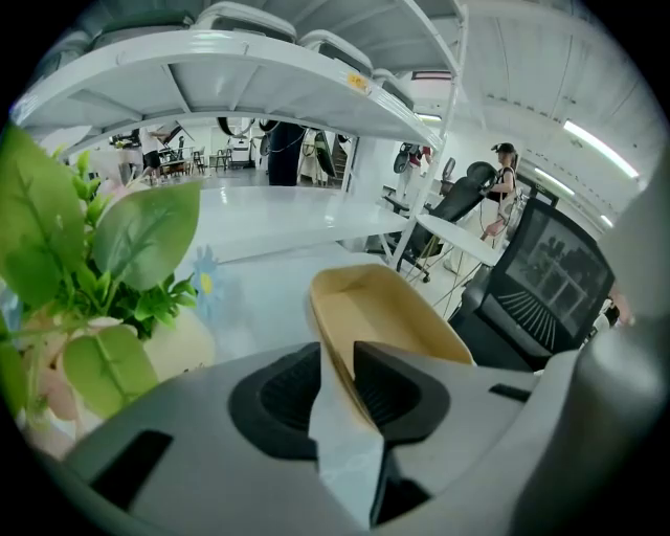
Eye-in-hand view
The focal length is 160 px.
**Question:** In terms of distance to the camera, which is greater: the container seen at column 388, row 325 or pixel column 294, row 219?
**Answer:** pixel column 294, row 219

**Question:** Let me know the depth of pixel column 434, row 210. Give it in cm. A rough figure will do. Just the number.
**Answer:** 91

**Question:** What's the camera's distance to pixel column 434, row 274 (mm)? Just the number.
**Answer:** 1692

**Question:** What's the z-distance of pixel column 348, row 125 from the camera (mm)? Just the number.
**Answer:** 620

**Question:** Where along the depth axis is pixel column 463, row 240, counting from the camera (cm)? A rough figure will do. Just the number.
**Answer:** 55

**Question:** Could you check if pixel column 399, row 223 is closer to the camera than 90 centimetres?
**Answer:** yes

